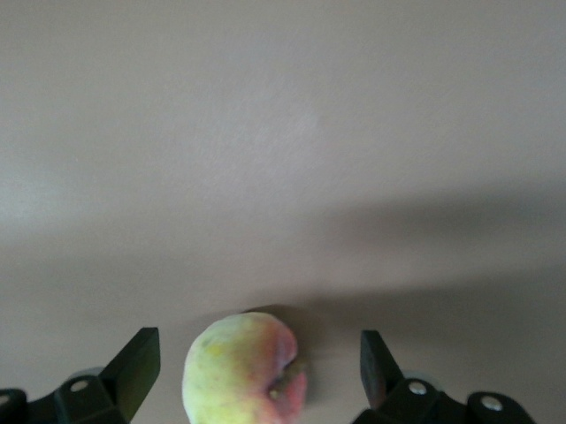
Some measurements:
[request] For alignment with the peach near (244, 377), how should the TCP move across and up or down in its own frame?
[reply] 11mm to the left, 33mm down
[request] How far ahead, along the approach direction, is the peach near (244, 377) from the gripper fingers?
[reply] ~20mm
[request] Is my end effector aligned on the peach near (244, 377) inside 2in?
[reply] yes
